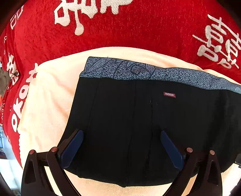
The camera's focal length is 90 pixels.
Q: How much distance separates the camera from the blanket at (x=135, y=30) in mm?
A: 142 mm
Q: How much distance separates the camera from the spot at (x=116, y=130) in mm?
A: 109 mm
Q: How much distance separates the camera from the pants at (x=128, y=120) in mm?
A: 113 mm
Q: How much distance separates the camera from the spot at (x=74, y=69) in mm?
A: 184 mm
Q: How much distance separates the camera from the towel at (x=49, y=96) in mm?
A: 167 mm
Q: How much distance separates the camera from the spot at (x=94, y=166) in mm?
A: 90 mm
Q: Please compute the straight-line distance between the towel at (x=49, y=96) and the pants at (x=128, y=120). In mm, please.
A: 183 mm
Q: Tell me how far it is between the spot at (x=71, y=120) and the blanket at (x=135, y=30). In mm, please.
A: 198 mm
